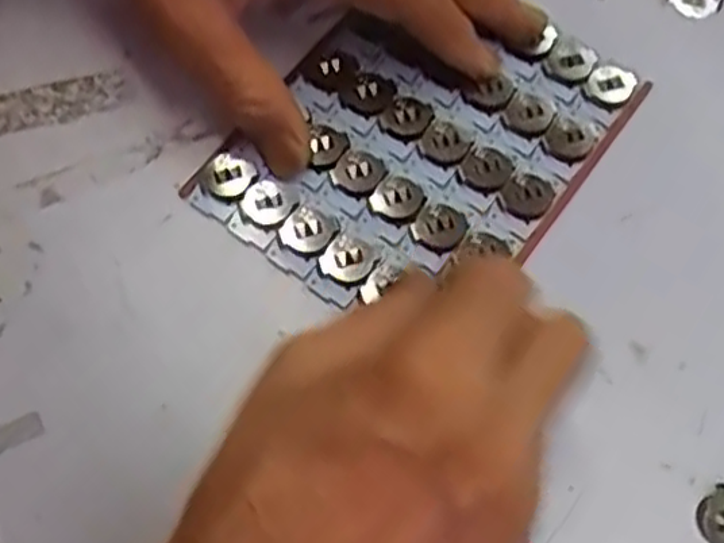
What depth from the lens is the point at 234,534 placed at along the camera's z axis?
0.201 metres

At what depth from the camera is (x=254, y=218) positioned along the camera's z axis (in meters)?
0.304

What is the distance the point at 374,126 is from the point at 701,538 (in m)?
0.180

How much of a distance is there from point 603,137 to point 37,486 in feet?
0.758

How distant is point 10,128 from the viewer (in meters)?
0.319

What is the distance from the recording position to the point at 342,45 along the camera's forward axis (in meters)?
0.330

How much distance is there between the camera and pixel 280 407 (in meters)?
0.213

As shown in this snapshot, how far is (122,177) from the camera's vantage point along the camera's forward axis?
0.313 metres

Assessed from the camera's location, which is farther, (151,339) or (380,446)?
(151,339)

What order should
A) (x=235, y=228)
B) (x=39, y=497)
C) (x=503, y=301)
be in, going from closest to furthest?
(x=503, y=301) → (x=39, y=497) → (x=235, y=228)

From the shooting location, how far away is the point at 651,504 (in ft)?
0.896

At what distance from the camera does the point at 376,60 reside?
32.8 centimetres

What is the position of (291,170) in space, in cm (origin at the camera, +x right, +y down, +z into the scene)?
(-2.5, -3.6, 30.5)

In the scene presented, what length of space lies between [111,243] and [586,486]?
0.602ft

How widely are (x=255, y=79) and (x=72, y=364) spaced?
11.5 centimetres

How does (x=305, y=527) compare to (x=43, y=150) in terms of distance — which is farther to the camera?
(x=43, y=150)

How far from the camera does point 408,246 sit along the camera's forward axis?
0.992 ft

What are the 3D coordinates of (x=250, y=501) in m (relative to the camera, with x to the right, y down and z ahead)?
(-0.027, 0.055, 0.202)

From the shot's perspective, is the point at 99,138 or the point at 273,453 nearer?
the point at 273,453

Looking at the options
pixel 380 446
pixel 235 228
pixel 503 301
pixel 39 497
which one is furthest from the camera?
pixel 235 228

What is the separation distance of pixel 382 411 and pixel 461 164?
0.138 meters

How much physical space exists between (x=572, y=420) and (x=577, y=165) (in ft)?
0.306

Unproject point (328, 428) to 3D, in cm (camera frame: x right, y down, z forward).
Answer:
(-0.8, 3.8, 20.3)
